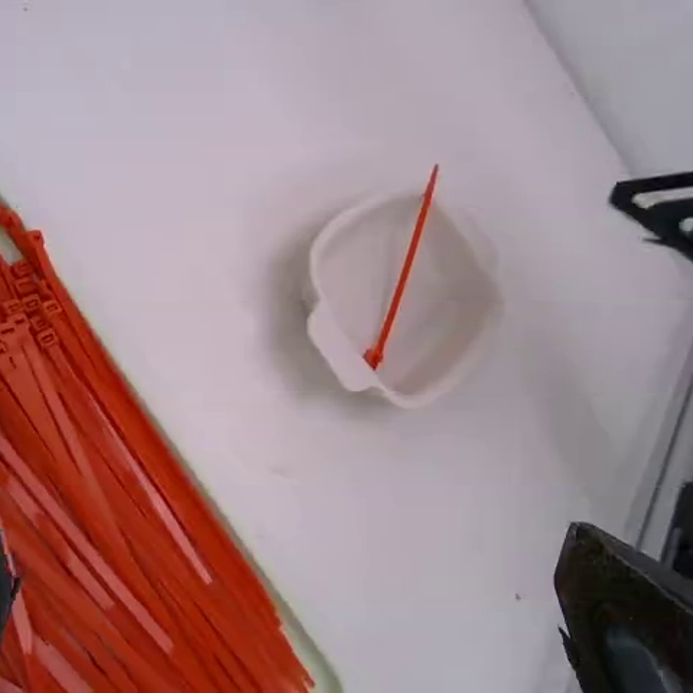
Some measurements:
Along the gripper's pointing direction, the shallow white dish located at (445, 328) lies ahead of the fingertips by 366 millimetres.
To grasp the shallow white dish located at (445, 328), the jaws have to slide right.
